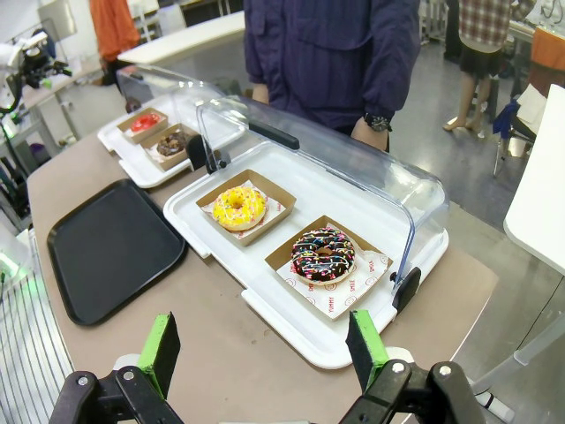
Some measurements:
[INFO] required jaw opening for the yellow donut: 3.6 in.
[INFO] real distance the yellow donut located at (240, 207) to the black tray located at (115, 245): 10.6 in.
